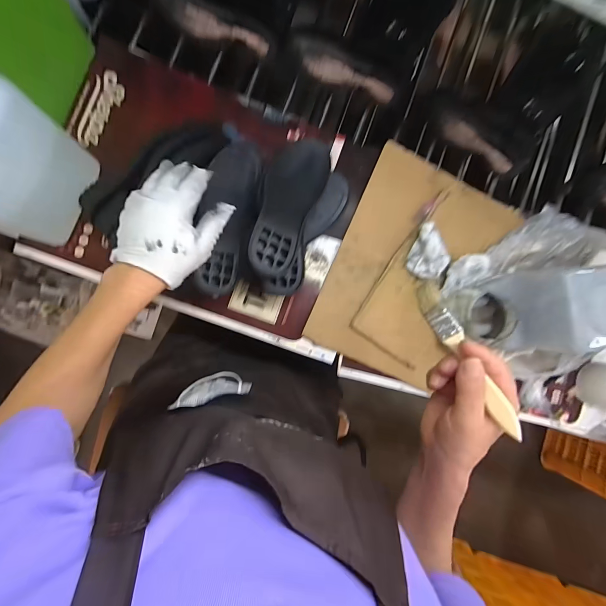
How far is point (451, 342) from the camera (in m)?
0.273
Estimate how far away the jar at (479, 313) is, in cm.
43.3
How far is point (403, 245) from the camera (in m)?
0.457
